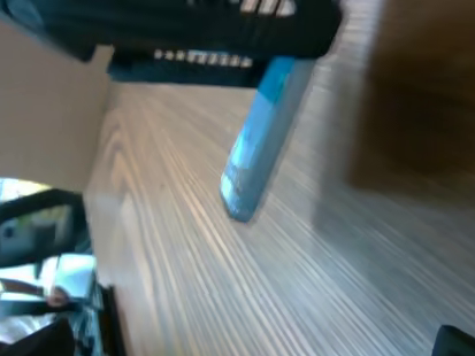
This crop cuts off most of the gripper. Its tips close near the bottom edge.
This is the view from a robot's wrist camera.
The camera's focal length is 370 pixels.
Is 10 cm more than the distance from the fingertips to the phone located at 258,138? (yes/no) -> Yes
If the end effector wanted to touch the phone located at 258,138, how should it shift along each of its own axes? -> 0.1 cm right, then 4.1 cm up, then 4.4 cm forward
